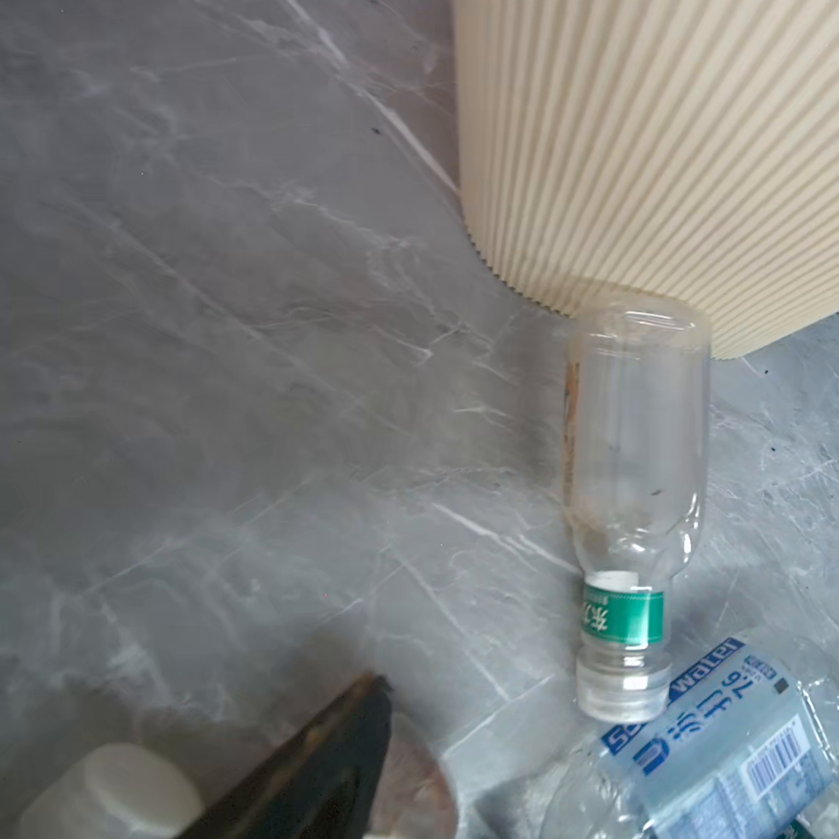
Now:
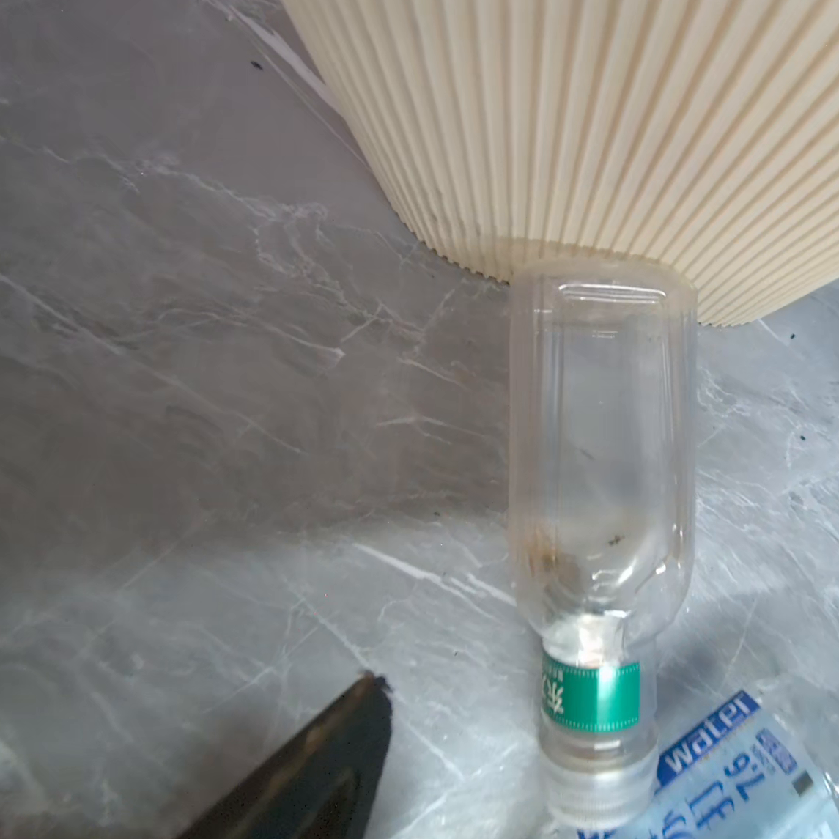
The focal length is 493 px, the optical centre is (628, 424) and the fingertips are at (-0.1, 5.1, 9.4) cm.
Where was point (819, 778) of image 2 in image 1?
[793, 683]
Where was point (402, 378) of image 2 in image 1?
[475, 376]
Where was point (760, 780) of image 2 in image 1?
[750, 684]
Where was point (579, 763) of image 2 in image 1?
[614, 670]
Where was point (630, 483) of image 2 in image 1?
[662, 464]
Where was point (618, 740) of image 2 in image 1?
[643, 655]
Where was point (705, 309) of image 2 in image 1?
[711, 342]
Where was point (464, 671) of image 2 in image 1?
[513, 612]
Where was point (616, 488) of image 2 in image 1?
[651, 466]
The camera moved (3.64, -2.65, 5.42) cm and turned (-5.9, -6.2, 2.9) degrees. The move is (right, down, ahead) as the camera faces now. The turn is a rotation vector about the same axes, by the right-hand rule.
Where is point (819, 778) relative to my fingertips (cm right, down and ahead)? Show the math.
Match in image 1: (793, 683)
Lens distortion: small
Without the rotation = (793, 683) rotated by (5.9, 6.2, -2.9) degrees = (857, 621)
Shift in y = 621 - 778 = -157 px
Pixels from centre = 621 - 424 = 197 px
Depth = (focal length * move down - pixels from centre * move ahead) / shift = (493 * (-2.65) - 197 * 5.42) / (-157) = (-1306.45 - 1067.74) / (-157) = -2374.19 / (-157) = 15.1 cm
Right of the camera: about 5.9 cm
Down from the camera: about 10.1 cm
Offset = (right, down, depth) - fingertips = (5.9, 10.1, 15.1) - (-0.1, 5.1, 9.4) = (6.0, 5.0, 5.7) cm
Between the fingers? no
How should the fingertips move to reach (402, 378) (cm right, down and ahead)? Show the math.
Match in image 1: (475, 376)
Lens distortion: small
Without the rotation = (475, 376) rotated by (5.9, 6.2, -2.9) degrees = (527, 332)
Shift in x = 527 - 402 = 125 px
Pixels from centre = 527 - 628 = -101 px
Depth = (focal length * move right - pixels from centre * move ahead) / shift = (493 * 3.64 - (-101) * 5.42) / 125 = (1794.52 - (-547.42)) / 125 = 2341.94 / 125 = 18.7 cm
Right of the camera = (x - centre x) * depth / focal length = (402 - 628) * 18.7 / 493 = -8.6 cm
Down from the camera = (y - centre y) * depth / focal length = (378 - 424) * 18.7 / 493 = -1.7 cm
Offset = (right, down, depth) - fingertips = (-8.6, -1.7, 18.7) - (-0.1, 5.1, 9.4) = (-8.5, -6.8, 9.3) cm
Between the fingers? no
